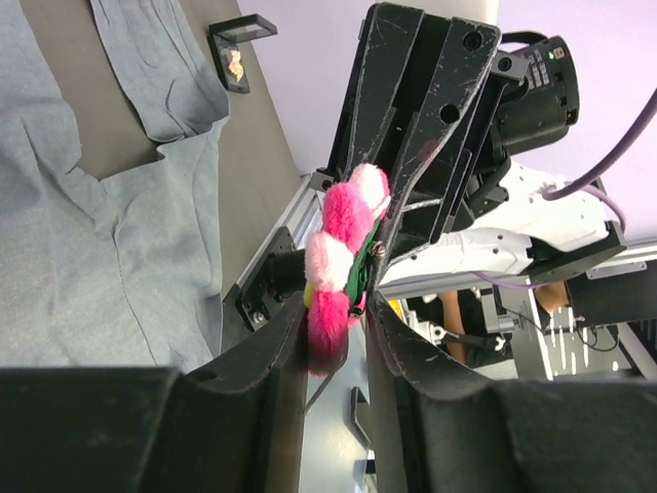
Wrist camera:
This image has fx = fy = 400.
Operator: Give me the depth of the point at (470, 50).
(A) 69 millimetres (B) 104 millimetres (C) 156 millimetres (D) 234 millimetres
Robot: C
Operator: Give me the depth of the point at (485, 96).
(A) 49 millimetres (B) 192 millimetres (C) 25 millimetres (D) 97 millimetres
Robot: B
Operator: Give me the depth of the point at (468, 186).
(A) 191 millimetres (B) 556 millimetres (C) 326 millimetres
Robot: C
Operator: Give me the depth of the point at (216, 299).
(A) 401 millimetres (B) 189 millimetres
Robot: A
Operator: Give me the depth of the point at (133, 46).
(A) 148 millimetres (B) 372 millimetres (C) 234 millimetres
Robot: B
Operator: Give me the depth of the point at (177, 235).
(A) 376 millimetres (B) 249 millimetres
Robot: A
